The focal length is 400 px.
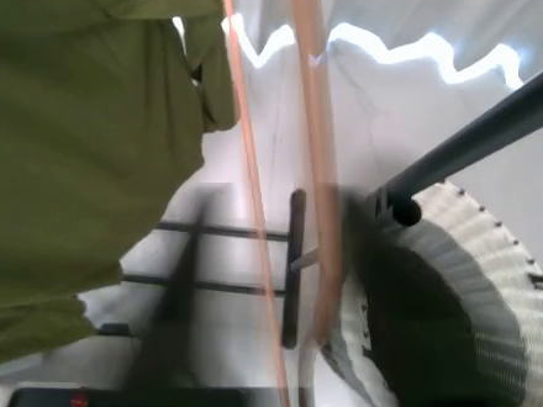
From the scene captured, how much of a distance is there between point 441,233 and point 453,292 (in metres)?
0.195

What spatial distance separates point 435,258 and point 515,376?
26.6 cm

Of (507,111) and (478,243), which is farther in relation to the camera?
(478,243)

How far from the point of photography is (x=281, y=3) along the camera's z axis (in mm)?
1021

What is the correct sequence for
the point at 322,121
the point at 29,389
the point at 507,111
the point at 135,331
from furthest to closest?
the point at 322,121
the point at 135,331
the point at 29,389
the point at 507,111

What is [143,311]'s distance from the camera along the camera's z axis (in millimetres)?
1013

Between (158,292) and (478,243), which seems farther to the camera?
(158,292)

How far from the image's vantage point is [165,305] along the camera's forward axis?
102.1cm

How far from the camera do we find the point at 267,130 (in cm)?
114.6

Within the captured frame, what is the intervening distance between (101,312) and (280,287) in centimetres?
47.1

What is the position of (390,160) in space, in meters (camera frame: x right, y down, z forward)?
(0.346, -0.125, 1.188)

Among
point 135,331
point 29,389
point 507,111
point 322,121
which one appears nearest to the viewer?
point 507,111

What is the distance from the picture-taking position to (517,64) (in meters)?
1.214

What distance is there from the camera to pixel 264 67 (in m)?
1.181

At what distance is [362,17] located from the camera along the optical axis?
3.602 ft

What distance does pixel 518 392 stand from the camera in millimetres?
750

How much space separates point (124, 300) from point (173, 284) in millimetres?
134

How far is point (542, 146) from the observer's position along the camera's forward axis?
1220 millimetres

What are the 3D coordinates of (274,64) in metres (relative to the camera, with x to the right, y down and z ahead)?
(0.008, -0.412, 1.185)

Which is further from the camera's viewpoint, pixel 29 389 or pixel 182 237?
pixel 182 237

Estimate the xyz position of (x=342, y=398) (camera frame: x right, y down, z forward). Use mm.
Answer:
(178, 493, 1007)

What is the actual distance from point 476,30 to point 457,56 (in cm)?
10.5

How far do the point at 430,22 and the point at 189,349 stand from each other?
3.519 feet
